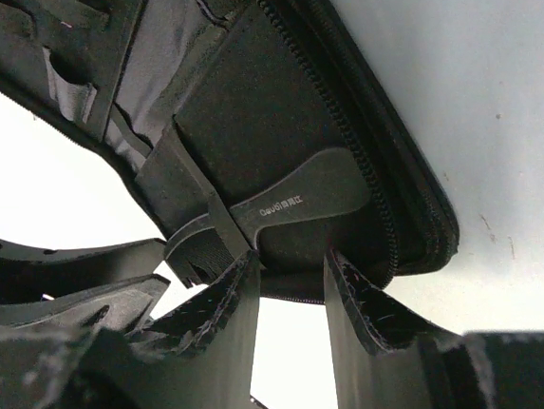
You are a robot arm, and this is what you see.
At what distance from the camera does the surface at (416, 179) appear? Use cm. 10.2
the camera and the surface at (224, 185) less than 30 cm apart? yes
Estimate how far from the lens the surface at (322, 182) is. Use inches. 5.0
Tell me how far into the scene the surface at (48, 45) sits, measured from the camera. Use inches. 7.9
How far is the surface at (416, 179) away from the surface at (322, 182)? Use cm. 3.3
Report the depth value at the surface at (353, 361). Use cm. 7.5
